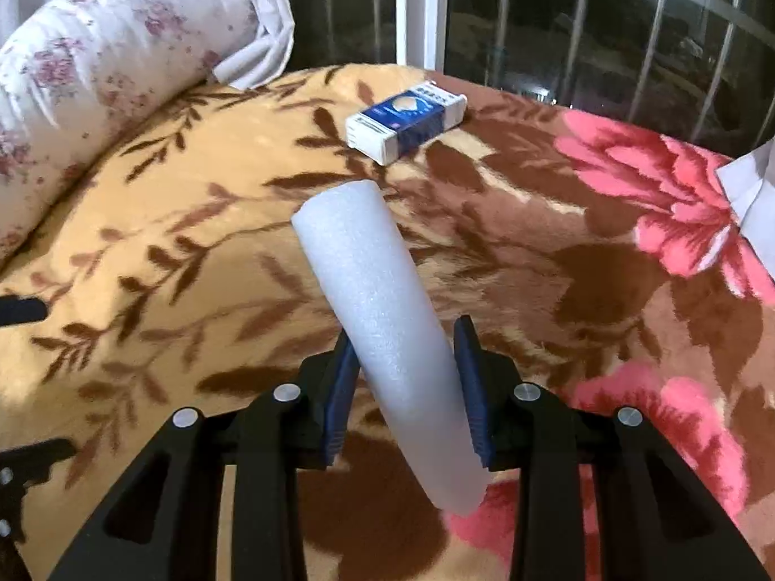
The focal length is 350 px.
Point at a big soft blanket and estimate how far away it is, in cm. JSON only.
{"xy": [193, 248], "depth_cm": 24.4}
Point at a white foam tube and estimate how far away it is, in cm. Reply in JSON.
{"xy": [384, 316], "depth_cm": 10.0}
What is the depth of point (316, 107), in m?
0.380
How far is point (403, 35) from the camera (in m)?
0.355
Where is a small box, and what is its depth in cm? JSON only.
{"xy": [407, 122], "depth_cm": 29.9}
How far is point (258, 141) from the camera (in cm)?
34.5
